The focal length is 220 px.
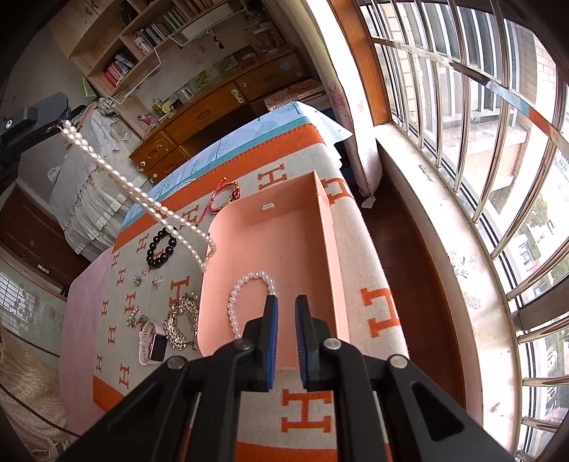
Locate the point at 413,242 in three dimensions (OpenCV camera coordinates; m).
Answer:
(0.536, -0.010, 0.795)

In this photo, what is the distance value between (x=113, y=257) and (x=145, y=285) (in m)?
0.300

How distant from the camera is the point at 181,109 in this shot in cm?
92.1

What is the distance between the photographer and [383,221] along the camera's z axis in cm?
90.6

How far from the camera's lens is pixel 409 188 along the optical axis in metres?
0.634

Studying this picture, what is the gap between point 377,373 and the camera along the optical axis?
66 mm

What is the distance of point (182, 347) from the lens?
235mm

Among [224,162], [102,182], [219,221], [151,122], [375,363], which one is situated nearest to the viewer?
[375,363]

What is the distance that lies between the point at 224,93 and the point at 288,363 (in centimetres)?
116.1

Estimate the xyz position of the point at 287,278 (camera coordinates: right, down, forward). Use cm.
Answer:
(0.3, 3.4, 21.7)

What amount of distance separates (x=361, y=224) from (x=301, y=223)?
0.067m

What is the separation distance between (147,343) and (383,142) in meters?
0.960

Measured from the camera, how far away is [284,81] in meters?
0.849

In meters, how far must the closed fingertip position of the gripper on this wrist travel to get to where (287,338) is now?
0.073

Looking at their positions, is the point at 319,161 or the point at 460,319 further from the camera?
the point at 460,319

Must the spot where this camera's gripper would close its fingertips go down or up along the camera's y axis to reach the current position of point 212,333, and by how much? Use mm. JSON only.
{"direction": "down", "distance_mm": 50}

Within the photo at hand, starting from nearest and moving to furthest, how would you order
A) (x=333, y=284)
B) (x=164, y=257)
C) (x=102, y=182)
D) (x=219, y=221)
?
(x=333, y=284) < (x=219, y=221) < (x=164, y=257) < (x=102, y=182)

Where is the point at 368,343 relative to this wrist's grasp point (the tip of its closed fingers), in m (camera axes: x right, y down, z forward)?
(0.067, 0.044, 0.026)

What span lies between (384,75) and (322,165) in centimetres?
70.4

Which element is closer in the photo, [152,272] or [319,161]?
[319,161]

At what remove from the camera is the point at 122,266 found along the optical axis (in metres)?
0.437

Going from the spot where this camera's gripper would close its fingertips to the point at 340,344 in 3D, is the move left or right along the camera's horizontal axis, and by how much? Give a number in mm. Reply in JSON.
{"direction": "right", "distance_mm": 21}

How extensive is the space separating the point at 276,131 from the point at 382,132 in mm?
625

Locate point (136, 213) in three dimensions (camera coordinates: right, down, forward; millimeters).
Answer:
(-463, -97, 559)

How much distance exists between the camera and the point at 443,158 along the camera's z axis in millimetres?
533

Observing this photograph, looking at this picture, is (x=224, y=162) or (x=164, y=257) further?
(x=224, y=162)

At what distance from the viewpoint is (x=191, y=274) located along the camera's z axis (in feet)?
0.965
